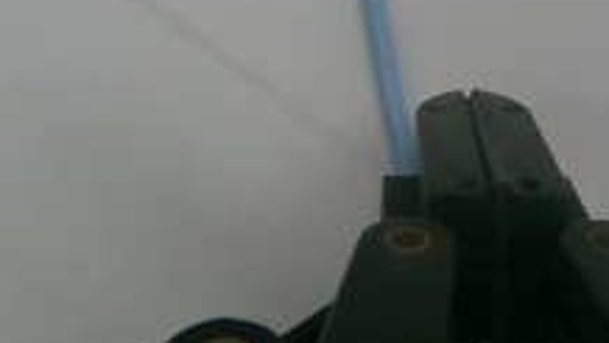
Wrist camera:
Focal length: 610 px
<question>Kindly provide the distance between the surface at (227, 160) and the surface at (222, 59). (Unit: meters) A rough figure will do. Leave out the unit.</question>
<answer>0.02</answer>
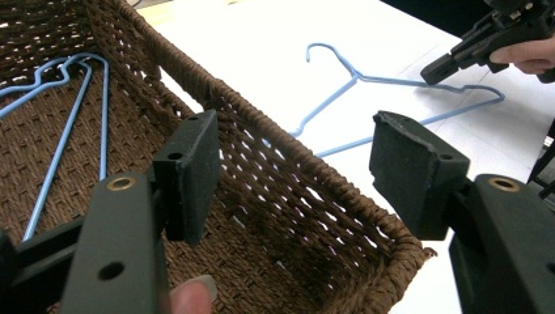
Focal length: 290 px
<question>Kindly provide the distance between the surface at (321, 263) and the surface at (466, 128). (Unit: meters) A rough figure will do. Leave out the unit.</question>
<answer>0.30</answer>
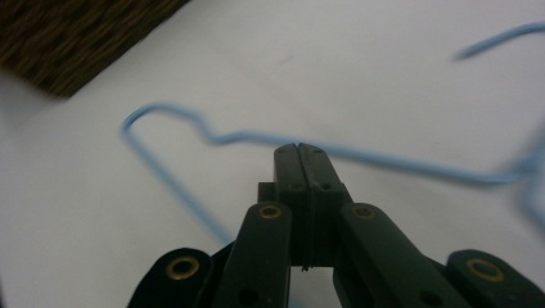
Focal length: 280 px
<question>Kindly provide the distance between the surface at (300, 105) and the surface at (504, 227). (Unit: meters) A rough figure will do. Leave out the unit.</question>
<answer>0.11</answer>
